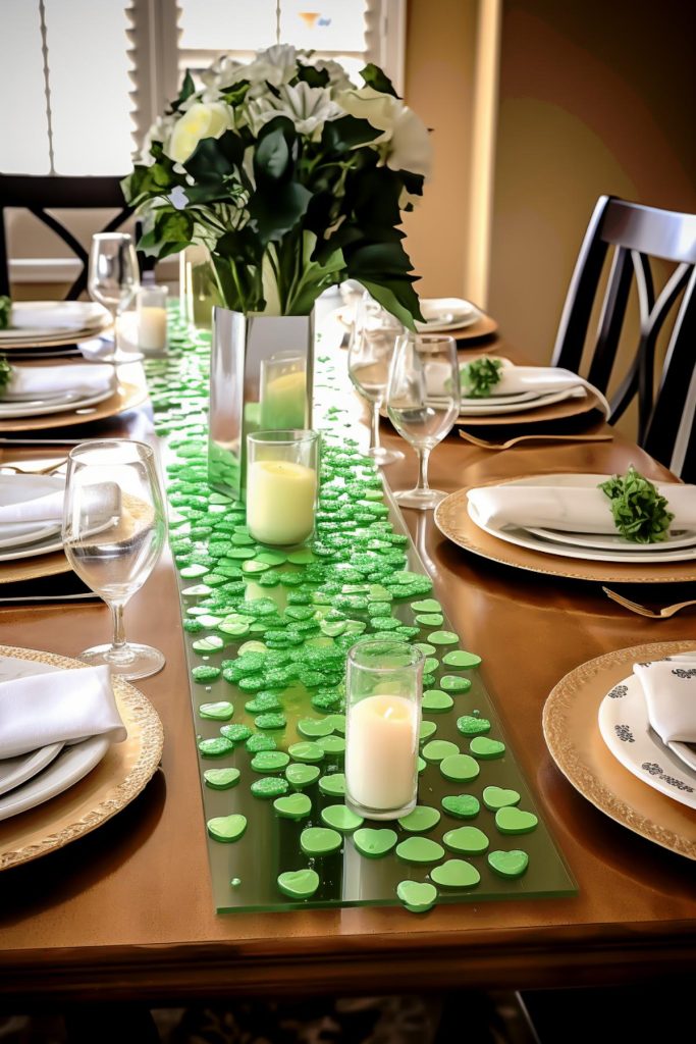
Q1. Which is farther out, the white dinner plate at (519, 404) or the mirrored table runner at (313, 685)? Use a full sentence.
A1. Measured from the camera, the farther of the white dinner plate at (519, 404) and the mirrored table runner at (313, 685) is the white dinner plate.

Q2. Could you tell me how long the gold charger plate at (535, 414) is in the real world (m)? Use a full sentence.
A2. A ruler laid along the gold charger plate at (535, 414) would read about 0.28 m.

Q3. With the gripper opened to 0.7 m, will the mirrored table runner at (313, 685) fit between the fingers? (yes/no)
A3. yes

